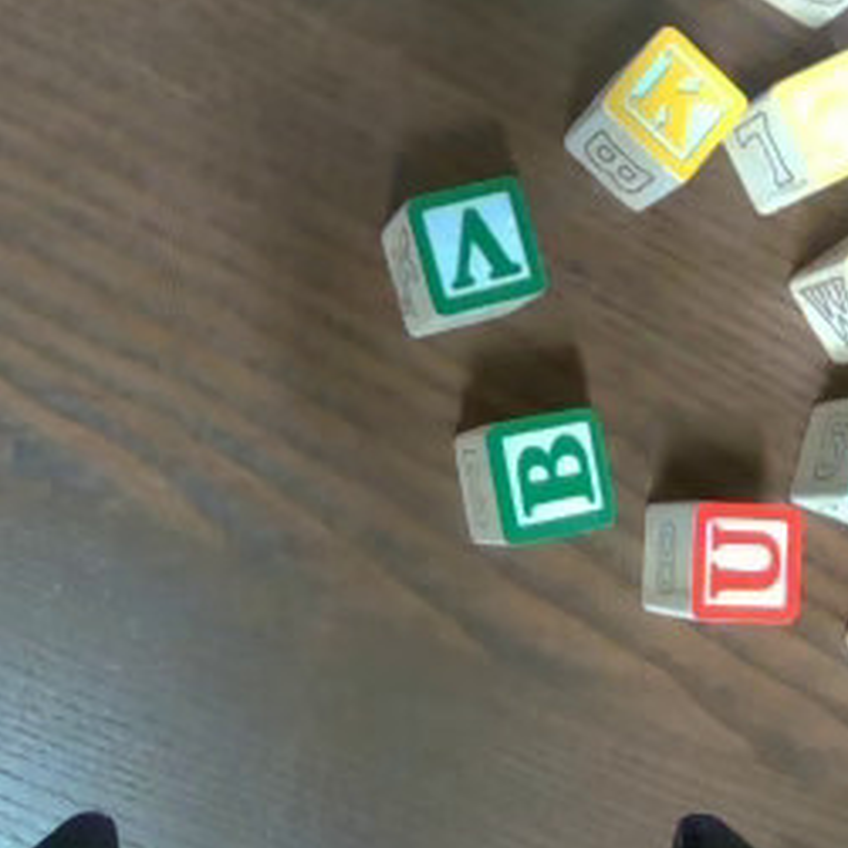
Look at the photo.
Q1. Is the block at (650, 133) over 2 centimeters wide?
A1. Yes

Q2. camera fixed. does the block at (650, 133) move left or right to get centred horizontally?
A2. Left

